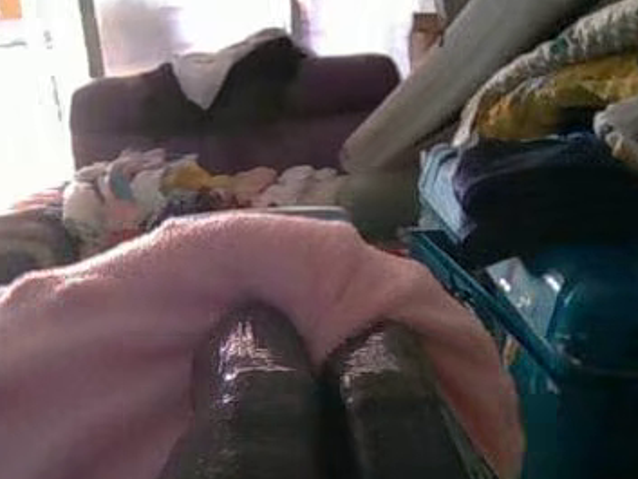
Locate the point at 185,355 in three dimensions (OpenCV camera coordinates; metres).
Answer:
(-0.018, 0.016, 0.099)

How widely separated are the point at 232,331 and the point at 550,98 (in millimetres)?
1018

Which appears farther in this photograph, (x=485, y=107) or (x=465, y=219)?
(x=485, y=107)

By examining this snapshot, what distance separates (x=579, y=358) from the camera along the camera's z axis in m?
0.76

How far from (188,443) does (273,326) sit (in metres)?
0.03

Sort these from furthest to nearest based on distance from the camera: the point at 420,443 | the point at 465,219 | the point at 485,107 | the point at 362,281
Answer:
the point at 485,107 > the point at 465,219 > the point at 362,281 > the point at 420,443

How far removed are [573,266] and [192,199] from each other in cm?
137.3

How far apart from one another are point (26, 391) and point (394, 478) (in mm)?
60

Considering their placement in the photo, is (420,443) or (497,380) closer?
(420,443)

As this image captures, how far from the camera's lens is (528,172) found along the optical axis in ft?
2.85

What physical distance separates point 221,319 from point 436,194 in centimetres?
109.9

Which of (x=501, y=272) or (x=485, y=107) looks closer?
(x=501, y=272)

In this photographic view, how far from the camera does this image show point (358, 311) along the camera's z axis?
9.5cm

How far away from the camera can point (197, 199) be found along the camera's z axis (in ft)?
6.67

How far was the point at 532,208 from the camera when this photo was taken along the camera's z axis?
2.830ft

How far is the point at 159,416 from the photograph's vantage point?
9.6 cm

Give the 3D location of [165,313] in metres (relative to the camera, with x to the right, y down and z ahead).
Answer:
(-0.022, 0.010, 0.101)

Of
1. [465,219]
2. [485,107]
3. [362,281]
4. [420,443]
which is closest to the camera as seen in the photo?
[420,443]

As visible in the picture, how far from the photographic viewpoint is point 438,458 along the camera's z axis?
0.208 feet

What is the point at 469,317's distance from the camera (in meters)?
0.10

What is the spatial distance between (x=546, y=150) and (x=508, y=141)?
0.303 feet

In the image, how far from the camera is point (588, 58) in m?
1.00

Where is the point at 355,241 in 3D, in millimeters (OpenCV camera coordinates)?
(5, 0, 105)
